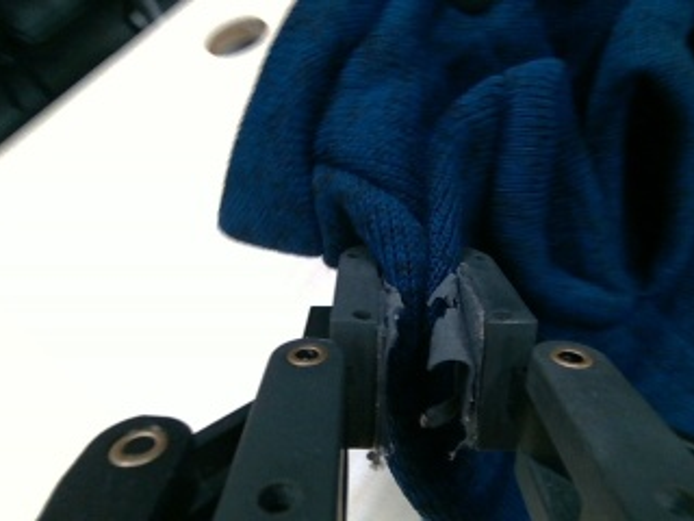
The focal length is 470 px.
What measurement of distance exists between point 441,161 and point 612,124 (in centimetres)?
4.8

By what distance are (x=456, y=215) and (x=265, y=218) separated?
4.6cm

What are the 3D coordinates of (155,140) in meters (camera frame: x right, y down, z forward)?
(-0.127, -0.080, 0.321)

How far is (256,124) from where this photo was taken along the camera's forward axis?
10.3cm

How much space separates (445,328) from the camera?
8.7 centimetres

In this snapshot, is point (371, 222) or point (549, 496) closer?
point (549, 496)

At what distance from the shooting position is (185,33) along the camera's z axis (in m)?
0.39

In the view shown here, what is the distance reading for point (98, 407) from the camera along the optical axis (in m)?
0.22

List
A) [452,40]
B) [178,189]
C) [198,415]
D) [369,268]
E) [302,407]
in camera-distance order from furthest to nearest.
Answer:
[178,189], [198,415], [452,40], [369,268], [302,407]

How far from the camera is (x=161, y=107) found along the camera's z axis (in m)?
0.34

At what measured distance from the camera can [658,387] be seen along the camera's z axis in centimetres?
15.8

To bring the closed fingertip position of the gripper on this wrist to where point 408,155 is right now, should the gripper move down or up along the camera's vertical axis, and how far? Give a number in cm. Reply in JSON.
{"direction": "up", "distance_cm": 2.9}

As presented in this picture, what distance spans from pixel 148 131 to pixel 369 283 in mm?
293

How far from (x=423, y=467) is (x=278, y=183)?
6.6cm

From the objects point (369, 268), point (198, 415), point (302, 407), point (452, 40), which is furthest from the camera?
point (198, 415)

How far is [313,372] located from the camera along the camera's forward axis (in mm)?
68

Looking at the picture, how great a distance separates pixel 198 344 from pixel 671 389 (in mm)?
198

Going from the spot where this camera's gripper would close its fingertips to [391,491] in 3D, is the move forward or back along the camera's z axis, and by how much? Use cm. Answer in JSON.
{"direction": "forward", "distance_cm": 6.4}

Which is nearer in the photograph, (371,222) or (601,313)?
(371,222)

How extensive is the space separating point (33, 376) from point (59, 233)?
3.61 inches

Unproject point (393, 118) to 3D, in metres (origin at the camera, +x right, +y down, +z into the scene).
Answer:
(0.011, -0.034, 0.111)

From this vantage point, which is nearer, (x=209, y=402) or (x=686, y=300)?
(x=686, y=300)

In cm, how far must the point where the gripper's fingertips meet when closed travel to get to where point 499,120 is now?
4.7

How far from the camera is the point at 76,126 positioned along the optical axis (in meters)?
0.35

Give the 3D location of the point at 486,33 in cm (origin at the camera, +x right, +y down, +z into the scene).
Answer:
(3.6, -5.9, 12.0)

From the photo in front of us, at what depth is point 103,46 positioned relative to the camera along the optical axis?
1213mm

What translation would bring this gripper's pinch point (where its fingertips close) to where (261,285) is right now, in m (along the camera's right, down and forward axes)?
(-0.059, 0.005, 0.127)
